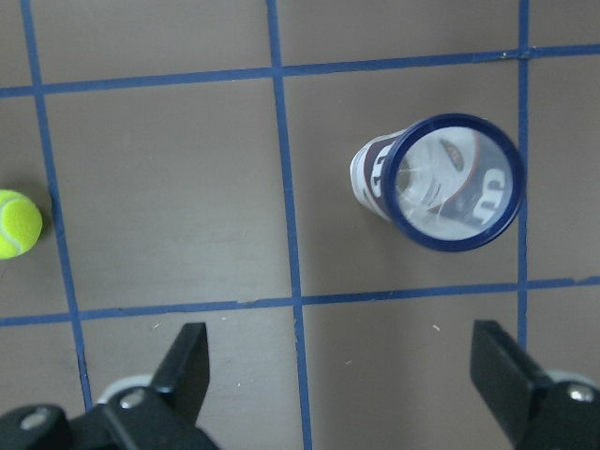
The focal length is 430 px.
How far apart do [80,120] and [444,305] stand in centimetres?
42.1

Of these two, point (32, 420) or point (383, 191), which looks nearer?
point (32, 420)

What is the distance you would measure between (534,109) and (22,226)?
20.12 inches

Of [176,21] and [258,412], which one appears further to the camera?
[258,412]

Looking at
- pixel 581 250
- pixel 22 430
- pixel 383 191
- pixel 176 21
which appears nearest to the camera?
pixel 22 430

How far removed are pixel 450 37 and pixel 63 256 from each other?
452mm

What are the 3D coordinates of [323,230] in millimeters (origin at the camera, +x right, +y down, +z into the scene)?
(22, 4, 451)

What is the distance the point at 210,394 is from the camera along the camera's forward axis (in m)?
0.475

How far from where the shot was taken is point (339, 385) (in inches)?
18.64

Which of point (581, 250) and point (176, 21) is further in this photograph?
point (581, 250)

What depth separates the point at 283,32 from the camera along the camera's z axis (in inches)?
16.80

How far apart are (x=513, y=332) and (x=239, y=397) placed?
0.304 meters

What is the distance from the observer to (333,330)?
1.526ft

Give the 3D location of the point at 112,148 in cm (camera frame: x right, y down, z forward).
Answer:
(-19.2, -7.9, 44.0)

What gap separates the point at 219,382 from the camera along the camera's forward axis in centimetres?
47.3

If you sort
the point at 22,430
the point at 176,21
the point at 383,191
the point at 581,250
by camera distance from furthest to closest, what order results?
the point at 581,250, the point at 176,21, the point at 383,191, the point at 22,430

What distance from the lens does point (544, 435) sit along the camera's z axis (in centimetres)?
8.9

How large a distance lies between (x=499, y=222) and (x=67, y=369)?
45.8 cm

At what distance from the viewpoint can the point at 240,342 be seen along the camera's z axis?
46.7 centimetres

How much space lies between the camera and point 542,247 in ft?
1.489

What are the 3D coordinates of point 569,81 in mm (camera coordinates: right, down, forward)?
(267, -146, 434)

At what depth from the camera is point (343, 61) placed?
0.430 metres

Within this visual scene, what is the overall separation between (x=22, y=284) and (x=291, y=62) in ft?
1.190
